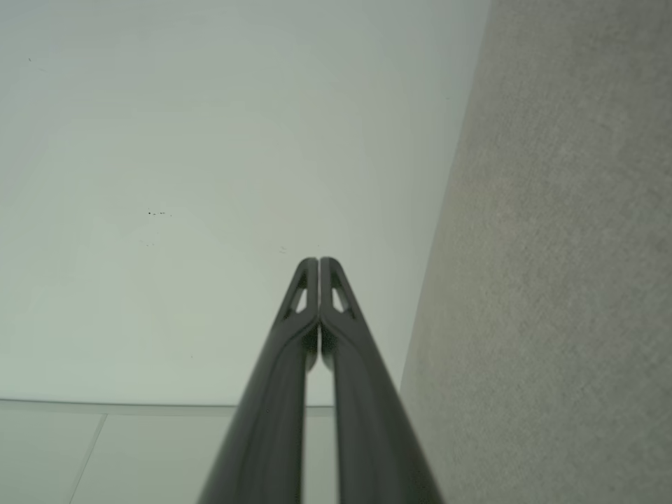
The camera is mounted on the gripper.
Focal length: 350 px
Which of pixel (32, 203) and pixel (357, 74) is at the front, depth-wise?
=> pixel (357, 74)
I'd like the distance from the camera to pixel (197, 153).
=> 60.0cm
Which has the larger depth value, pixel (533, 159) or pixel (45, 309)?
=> pixel (45, 309)
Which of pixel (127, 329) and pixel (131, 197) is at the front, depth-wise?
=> pixel (131, 197)
